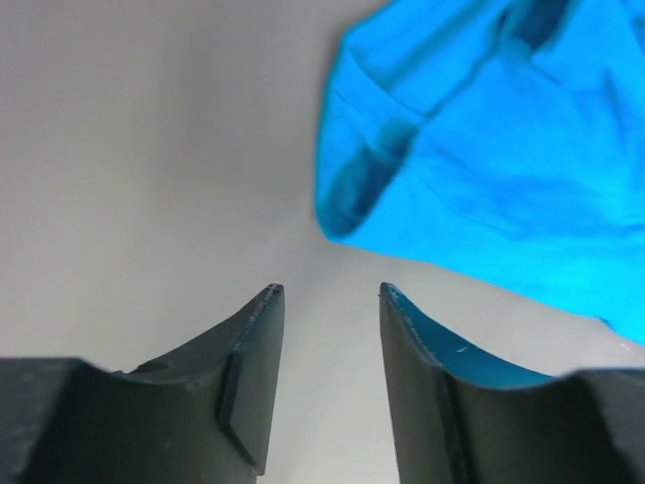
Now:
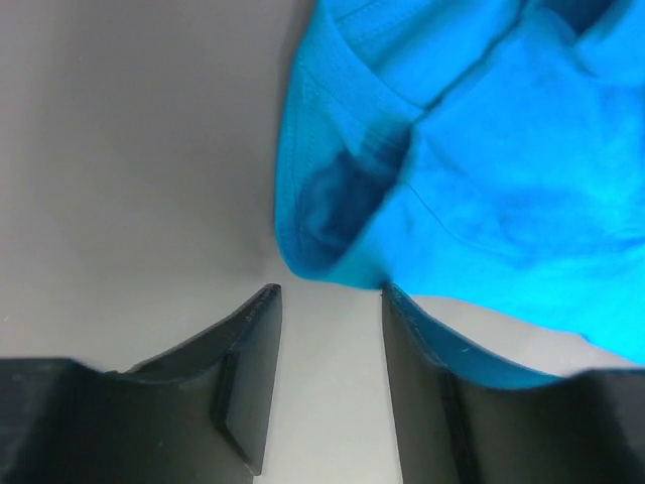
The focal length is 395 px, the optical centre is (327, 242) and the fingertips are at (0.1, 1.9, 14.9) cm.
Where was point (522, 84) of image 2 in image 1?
[504, 93]
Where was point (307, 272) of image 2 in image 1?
[340, 240]
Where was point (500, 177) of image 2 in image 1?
[493, 167]
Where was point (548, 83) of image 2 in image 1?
[527, 91]
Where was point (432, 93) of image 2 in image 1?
[431, 104]
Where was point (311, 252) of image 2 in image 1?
[342, 226]
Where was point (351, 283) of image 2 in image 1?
[376, 253]
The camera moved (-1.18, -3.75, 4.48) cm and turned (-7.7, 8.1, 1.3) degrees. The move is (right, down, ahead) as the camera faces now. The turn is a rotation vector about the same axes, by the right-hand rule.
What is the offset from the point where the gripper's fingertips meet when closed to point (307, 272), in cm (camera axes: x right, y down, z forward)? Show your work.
In image 1: (340, 240)
Lens distortion: small
With the camera's turn undone = (340, 240) rotated by (7.7, -8.1, -1.3) degrees = (283, 187)
Parallax in y = 187 − 272 = -85 px
Pixels from centre = 187 − 242 = -55 px
Depth = (focal length × move down − pixels from centre × move ahead) / parallax = (395 × (-3.75) − (-55) × 4.48) / (-85) = (-1481.25 − (-246.4)) / (-85) = -1234.85 / (-85) = 14.5 cm
Right of the camera = (x − centre x) × depth / focal length = (307 − 327) × 14.5 / 395 = -0.7 cm
Down from the camera = (y − centre y) × depth / focal length = (272 − 242) × 14.5 / 395 = 1.1 cm
Offset = (right, down, depth) − fingertips = (-0.7, 1.1, 14.5) − (0.1, 1.9, 14.9) = (-0.8, -0.8, -0.4) cm
Would the fingertips close on that exact spot? yes
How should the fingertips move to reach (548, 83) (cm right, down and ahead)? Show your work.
In image 1: (527, 91)
Lens distortion: small
With the camera's turn undone = (527, 91) rotated by (7.7, -8.1, -1.3) degrees = (467, 34)
Parallax in x = 467 − 548 = -81 px
Pixels from centre = 467 − 327 = 140 px
Depth = (focal length × move right − pixels from centre × move ahead) / parallax = (395 × (-1.18) − 140 × 4.48) / (-81) = (-466.1 − 627.2) / (-81) = -1093.3 / (-81) = 13.5 cm
Right of the camera ≈ 7.7 cm
Down from the camera ≈ -5.5 cm
Offset = (right, down, depth) − fingertips = (7.7, -5.5, 13.5) − (0.1, 1.9, 14.9) = (7.6, -7.4, -1.4) cm
Would the fingertips close on that exact spot? no
